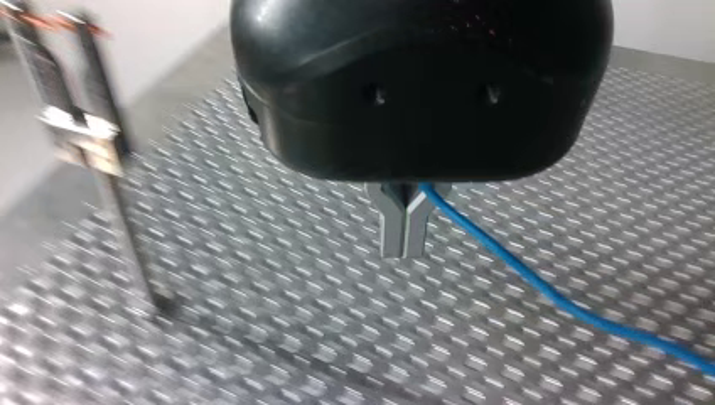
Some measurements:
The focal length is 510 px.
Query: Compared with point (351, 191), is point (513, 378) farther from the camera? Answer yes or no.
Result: No
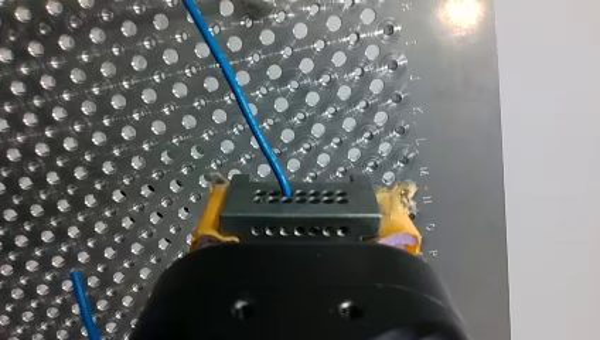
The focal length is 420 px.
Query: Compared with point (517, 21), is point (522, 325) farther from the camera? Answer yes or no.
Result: Yes
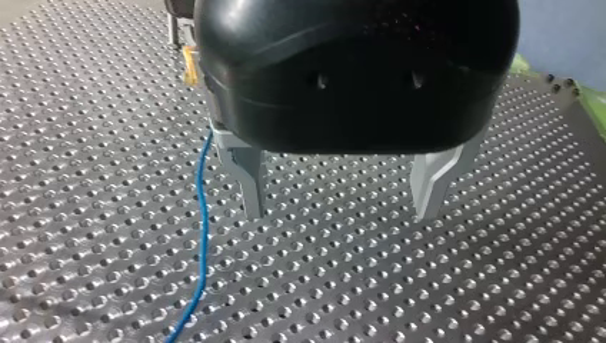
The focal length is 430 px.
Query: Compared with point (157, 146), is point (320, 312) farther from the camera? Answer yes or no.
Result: No
